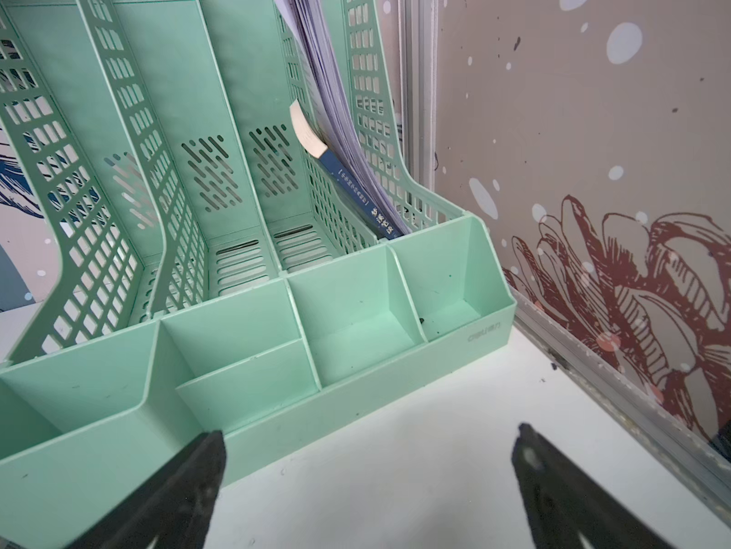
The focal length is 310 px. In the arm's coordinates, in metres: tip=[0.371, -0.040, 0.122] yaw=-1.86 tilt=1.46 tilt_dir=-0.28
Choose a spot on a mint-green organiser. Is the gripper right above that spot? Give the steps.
Mint-green organiser: at (302, 275)
Where the gripper would land: below the picture
Gap right in the picture ≈ -0.048 m
Gap up in the picture ≈ 0.131 m
Picture right, in the arm's axes = (cos(yaw), sin(yaw)) = (cos(-1.86), sin(-1.86)) = (-0.285, -0.958)
Picture up, in the arm's axes = (-sin(yaw), cos(yaw)) = (0.958, -0.285)
Move = gap right * picture right + gap up * picture up = -0.048 * (-0.285, -0.958) + 0.131 * (0.958, -0.285) = (0.139, 0.009) m
Target = tip + move = (0.371, -0.040) + (0.139, 0.009) = (0.510, -0.031) m
Length of the move = sqrt(0.139^2 + 0.009^2) = 0.139 m
Lined up (within 0.02 m)? 0.139 >= 0.02, so no
